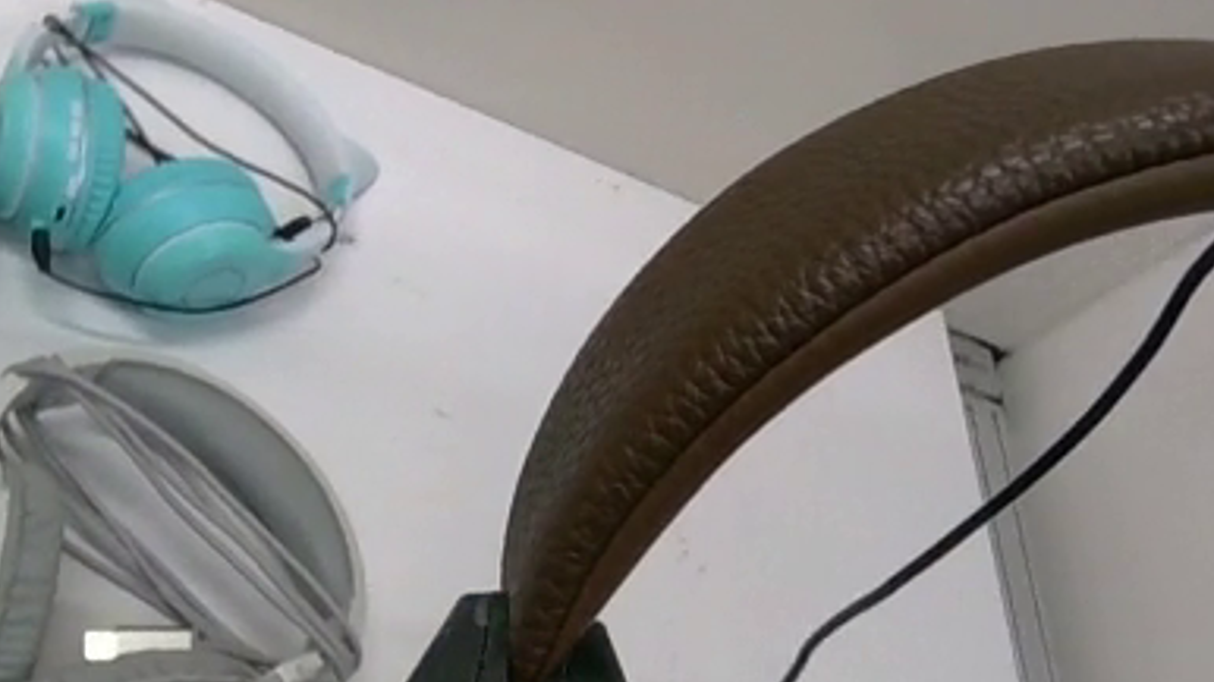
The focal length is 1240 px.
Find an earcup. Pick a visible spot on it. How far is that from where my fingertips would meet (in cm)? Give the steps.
Where the fingertips would meet: at (534, 636), depth ≈ 14.9 cm
Earcup: at (51, 133), depth ≈ 55.2 cm
Forward = object depth − fingertip depth = 55.2 − 14.9 = 40.3 cm
Right of the fingertips ≈ -23.4 cm
Down from the fingertips ≈ -18.1 cm
Total distance = √(forward² + right² + down²) = √(40.3² + (-23.4)² + (-18.1)²) = 50.0 cm
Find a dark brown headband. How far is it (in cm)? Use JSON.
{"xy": [957, 180], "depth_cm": 10.4}
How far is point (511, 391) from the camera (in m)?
0.733
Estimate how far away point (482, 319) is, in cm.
74.5
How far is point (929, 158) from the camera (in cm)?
10.7
